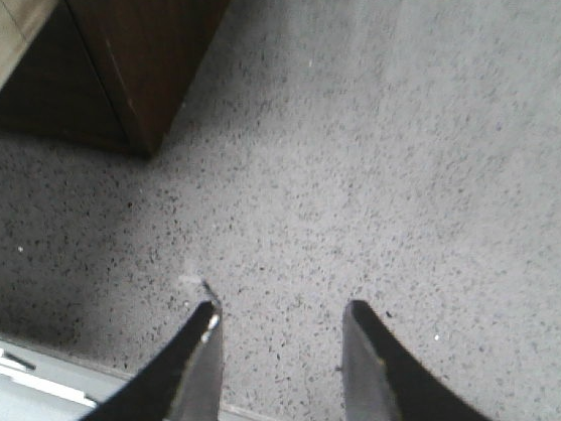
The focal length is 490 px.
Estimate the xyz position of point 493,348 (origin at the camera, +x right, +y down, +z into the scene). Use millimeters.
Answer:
(108, 70, 253)

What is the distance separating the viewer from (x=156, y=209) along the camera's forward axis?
0.974ft

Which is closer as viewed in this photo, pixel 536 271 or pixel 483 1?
pixel 536 271

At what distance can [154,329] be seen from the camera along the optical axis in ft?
0.859

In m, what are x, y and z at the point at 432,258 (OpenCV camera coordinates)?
(0.086, 0.027, 0.278)

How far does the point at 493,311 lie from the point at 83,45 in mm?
246

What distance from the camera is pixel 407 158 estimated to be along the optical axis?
31.3 cm

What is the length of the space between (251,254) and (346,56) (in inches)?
6.73

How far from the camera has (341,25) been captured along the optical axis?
1.235ft

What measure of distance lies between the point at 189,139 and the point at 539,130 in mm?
227

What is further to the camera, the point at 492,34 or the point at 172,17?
the point at 492,34

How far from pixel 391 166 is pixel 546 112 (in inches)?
4.53

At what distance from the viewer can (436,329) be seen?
0.258 meters

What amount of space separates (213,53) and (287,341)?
0.713 feet

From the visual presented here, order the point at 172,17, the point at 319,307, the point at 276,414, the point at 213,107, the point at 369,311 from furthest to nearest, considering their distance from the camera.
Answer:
the point at 213,107, the point at 172,17, the point at 319,307, the point at 276,414, the point at 369,311

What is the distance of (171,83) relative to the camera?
0.313m

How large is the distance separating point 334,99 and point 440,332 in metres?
0.169

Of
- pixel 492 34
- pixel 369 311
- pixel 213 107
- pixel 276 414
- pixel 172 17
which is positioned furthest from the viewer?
pixel 492 34

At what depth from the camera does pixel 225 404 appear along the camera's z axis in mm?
243

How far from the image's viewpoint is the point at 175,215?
0.295 meters

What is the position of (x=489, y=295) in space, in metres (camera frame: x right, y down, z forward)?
(0.113, 0.046, 0.266)

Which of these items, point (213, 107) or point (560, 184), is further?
point (213, 107)

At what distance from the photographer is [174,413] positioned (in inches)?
2.85
